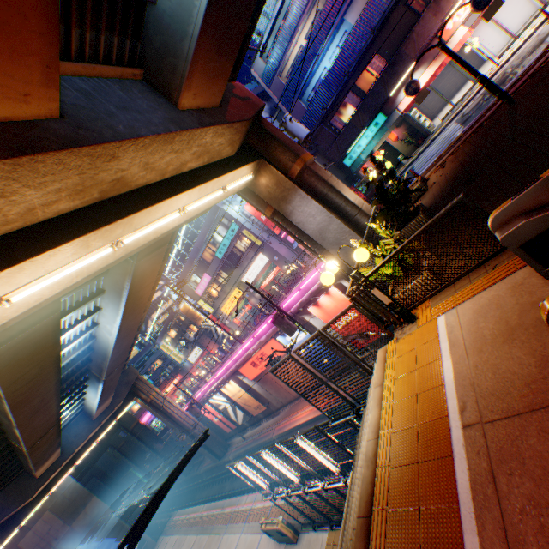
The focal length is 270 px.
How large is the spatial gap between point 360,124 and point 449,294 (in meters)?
19.6

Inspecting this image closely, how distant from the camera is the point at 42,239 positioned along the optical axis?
4.95 m

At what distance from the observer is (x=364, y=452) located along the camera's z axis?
4230mm

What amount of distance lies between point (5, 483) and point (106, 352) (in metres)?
16.4

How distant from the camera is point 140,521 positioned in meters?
11.0

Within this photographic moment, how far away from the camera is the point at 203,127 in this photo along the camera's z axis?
25.2ft

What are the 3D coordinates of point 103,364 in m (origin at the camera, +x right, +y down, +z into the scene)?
(-12.09, 6.39, 19.39)

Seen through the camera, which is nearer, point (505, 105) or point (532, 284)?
point (532, 284)

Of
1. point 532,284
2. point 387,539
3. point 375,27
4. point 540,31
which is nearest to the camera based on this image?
point 387,539

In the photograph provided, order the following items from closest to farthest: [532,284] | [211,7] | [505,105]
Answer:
[532,284] → [211,7] → [505,105]

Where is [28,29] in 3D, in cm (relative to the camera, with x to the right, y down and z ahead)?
(-347, -346, 387)

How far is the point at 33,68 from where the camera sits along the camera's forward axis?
166 inches

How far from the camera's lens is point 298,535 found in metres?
13.4

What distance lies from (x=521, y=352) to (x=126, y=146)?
7.36 metres

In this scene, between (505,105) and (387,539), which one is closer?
(387,539)

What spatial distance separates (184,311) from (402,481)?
156ft

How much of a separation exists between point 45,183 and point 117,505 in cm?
3352

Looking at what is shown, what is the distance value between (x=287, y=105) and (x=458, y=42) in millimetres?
12368

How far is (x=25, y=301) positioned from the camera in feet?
17.2

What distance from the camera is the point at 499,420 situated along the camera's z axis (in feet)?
9.47

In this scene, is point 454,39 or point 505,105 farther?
point 454,39

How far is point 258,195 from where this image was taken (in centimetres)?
1289

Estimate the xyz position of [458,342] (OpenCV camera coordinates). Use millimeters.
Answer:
(2749, 1019, 4102)
